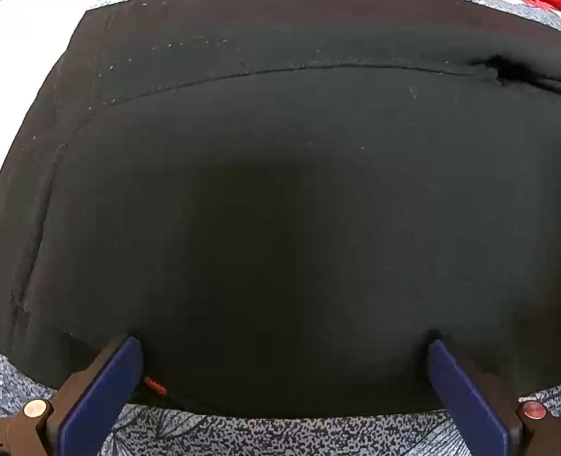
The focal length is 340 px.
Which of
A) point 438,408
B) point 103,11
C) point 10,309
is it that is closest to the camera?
point 438,408

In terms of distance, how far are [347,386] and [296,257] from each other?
45 mm

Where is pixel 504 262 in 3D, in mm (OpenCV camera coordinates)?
(82, 12, 105)

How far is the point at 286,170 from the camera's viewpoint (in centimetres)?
12.0

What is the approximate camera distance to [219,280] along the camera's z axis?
0.363 ft

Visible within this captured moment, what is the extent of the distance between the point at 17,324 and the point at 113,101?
11.7cm

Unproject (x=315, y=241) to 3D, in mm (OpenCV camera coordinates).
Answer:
(11, 4, 111)

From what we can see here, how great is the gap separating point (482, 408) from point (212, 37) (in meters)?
0.193

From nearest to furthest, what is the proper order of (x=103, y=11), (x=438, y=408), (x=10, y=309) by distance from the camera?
1. (x=438, y=408)
2. (x=10, y=309)
3. (x=103, y=11)

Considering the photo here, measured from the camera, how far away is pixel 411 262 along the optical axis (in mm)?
106

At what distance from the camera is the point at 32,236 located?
0.127 metres

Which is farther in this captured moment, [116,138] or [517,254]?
[116,138]

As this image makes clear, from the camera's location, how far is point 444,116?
126 millimetres

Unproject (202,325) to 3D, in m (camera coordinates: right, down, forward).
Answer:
(-0.026, 0.032, 0.106)

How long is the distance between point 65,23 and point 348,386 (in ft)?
1.137

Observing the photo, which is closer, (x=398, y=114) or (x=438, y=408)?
(x=438, y=408)

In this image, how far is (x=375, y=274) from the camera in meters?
0.106

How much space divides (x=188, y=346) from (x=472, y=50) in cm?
18.0

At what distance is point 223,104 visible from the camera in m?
0.132

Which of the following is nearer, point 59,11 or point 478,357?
point 478,357

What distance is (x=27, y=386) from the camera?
0.338 feet

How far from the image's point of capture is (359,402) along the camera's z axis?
96 mm

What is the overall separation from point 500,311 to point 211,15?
0.214m
